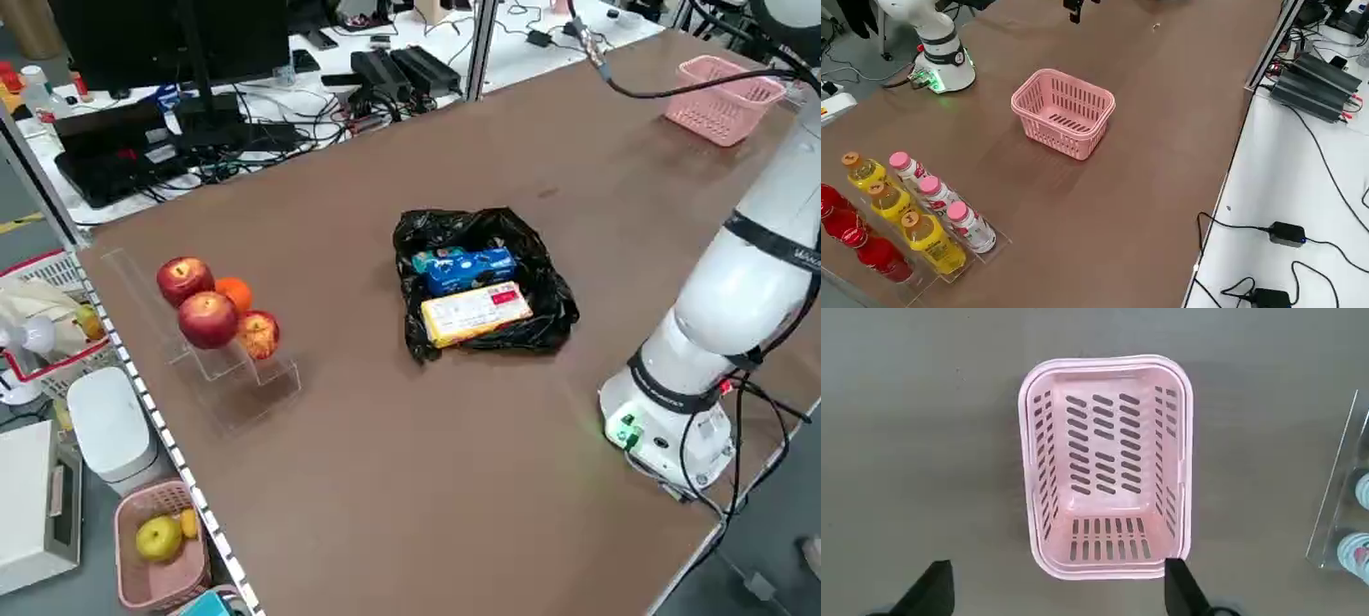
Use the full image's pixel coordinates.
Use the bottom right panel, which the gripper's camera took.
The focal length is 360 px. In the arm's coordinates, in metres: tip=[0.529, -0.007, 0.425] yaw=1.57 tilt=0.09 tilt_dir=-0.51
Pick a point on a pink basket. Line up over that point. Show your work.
Pink basket: pixel (1106, 465)
Where the gripper would land: (1089, 418)
Gap right in the picture ≈ 0.027 m
Gap up in the picture ≈ -0.076 m
Picture right, in the arm's axes = (cos(yaw), sin(yaw)) = (cos(1.57), sin(1.57)) = (0.001, 1.000)
Picture up, in the arm's axes = (-sin(yaw), cos(yaw)) = (-1.000, 0.001)
Move = gap right × picture right + gap up × picture up = 0.027 × (0.001, 1.000) + (-0.076) × (-1.000, 0.001) = (0.076, 0.027) m
New position = tip + move = (0.529, -0.007) + (0.076, 0.027) = (0.605, 0.020) m
Length of the move = √(0.076² + 0.027²) = 0.081 m
Lined up before moving (within 0.02 m)? 0.081 ≥ 0.02, so no
